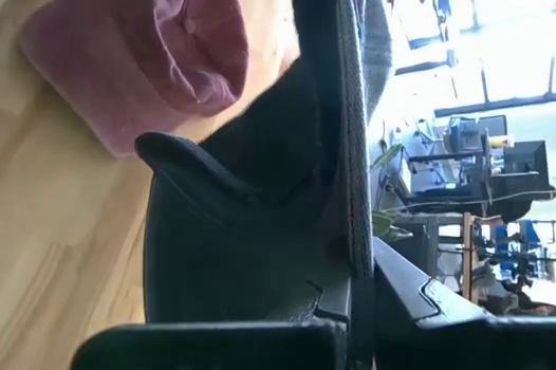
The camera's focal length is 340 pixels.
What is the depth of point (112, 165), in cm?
33.9
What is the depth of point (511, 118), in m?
3.445
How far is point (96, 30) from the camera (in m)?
0.297
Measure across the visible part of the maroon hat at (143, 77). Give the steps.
Physical span ≈ 21.6 cm
Endpoints: (45, 77), (244, 77)
Span in the image = 244 − 45 = 199 px
